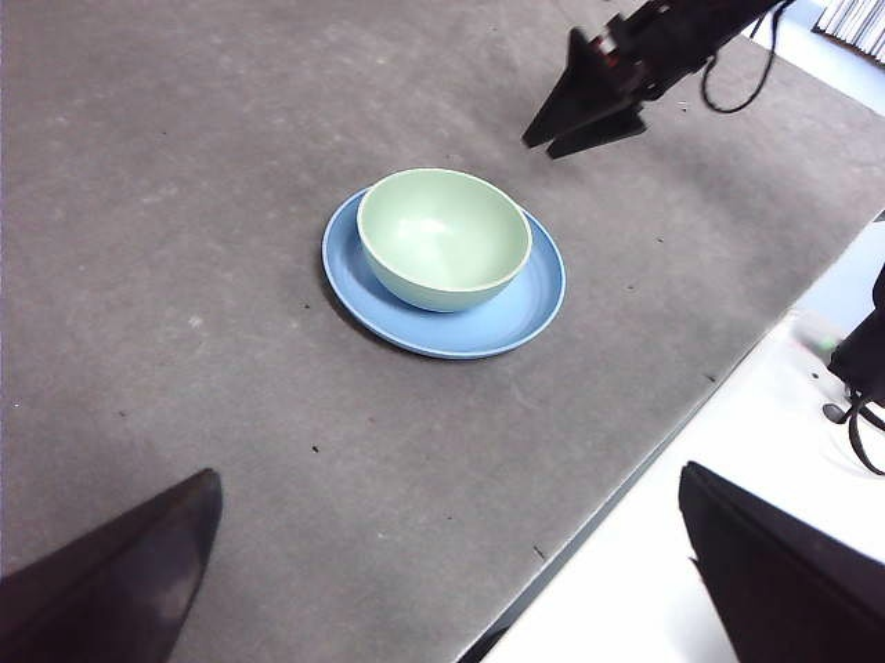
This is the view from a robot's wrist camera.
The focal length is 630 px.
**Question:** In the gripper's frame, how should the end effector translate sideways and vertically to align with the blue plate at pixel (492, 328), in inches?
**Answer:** 1.2 inches to the right, 3.9 inches down

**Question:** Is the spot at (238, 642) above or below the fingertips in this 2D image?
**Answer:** below

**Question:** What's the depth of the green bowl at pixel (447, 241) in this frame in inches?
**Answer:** 21.6 inches

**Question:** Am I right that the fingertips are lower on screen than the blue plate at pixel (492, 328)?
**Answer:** yes

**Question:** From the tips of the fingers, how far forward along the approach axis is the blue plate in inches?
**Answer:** 14.1 inches

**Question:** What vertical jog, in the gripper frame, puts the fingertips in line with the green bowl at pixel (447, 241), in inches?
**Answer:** 1.8 inches down

